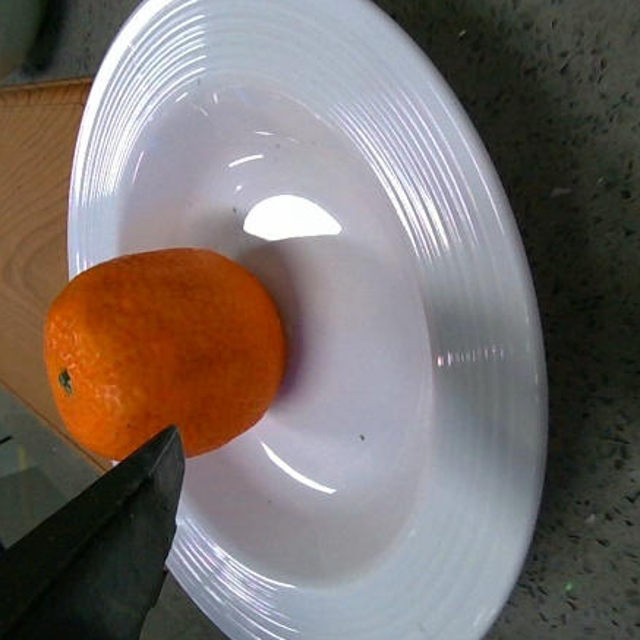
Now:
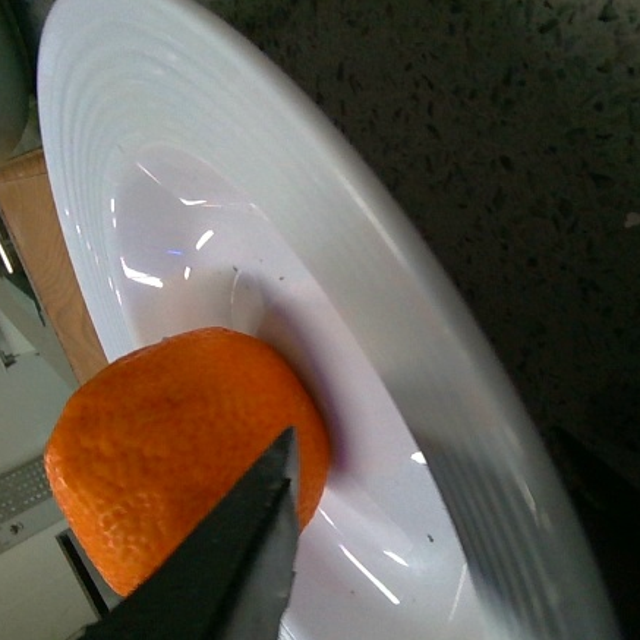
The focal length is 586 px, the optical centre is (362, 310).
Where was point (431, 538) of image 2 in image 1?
[363, 437]
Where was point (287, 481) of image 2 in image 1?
on the gripper
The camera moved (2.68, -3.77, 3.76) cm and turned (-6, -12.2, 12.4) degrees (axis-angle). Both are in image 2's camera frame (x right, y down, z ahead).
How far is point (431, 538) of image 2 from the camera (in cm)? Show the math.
In image 1: (363, 437)
Lens distortion: small
Corrected for the turn = (363, 437) rotated by (6, 12.2, -12.4) degrees = (509, 360)
Parallax in y = 360 - 538 = -178 px
Pixels from centre = 360 - 310 = 50 px
Depth = (focal length · move down - pixels from centre · move ahead) / parallax = (586 · (-3.77) - 50 · 3.76) / (-178) = (-2209.22 - 188) / (-178) = -2397.22 / (-178) = 13.5 cm
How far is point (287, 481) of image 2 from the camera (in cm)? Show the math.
In image 1: it moves with the camera, so can't triangulate
Depth by eye ≈ 8.7 cm
